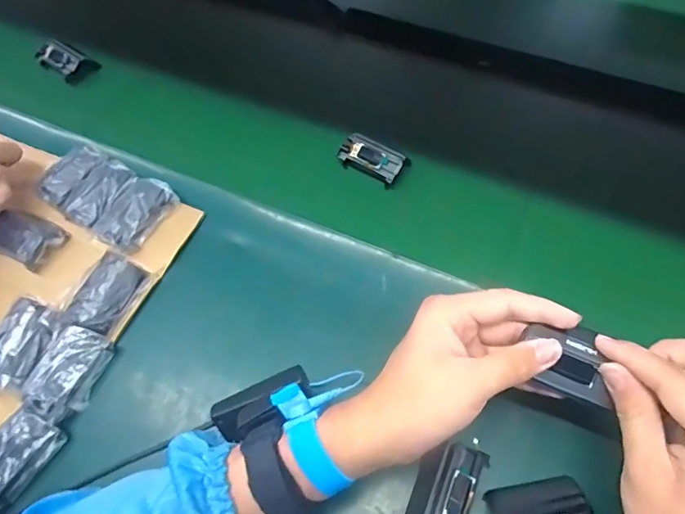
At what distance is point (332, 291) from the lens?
1.508 ft

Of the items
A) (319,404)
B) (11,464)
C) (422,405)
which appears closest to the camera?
(422,405)

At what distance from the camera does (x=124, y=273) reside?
46.7 cm

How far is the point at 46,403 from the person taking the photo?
41.9 centimetres

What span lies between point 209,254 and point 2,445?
21.9 cm

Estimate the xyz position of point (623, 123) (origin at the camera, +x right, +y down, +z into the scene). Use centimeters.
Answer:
(40.8, -19.4, 69.3)

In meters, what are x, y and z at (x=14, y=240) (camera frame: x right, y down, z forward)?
(-0.308, -0.016, 0.492)

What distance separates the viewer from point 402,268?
461 millimetres

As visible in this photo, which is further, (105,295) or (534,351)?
(105,295)

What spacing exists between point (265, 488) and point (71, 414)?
0.689 feet

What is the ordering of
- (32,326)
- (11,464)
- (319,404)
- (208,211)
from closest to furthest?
(319,404) → (11,464) → (32,326) → (208,211)

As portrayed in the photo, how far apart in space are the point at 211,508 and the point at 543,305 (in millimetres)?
243

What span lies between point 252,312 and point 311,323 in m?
0.058

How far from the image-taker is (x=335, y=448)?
1.007 ft

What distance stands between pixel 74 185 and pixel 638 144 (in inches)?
28.56

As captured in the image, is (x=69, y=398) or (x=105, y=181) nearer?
(x=69, y=398)

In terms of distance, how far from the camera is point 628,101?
2.236 feet

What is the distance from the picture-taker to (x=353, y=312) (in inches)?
17.79

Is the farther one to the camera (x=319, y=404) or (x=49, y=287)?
(x=49, y=287)

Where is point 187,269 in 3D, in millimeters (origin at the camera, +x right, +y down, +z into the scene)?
(-148, 12, 491)

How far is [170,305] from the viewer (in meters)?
0.476

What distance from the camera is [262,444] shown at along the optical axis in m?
0.319

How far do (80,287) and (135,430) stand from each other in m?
0.139
